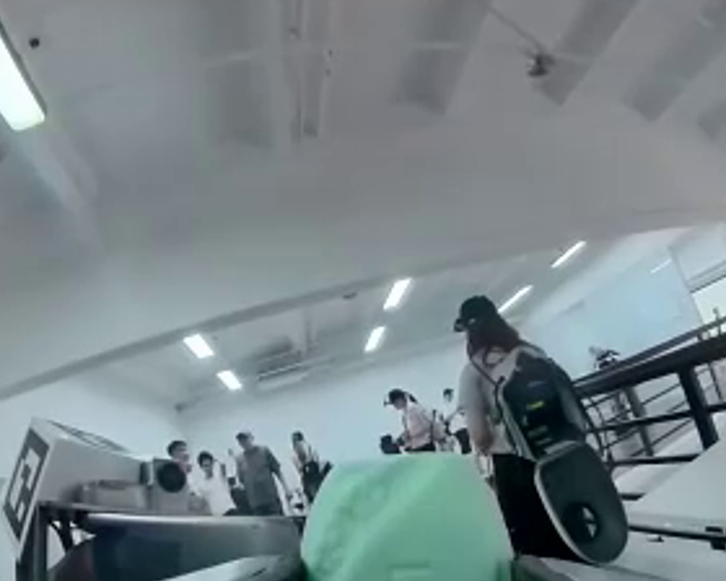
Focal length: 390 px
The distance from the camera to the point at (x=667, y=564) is 1.22 m.
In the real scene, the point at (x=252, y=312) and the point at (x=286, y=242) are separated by 0.56 m, point to point.
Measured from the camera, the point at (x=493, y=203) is 3.30 m away.
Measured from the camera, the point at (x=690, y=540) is 1.28 m away.
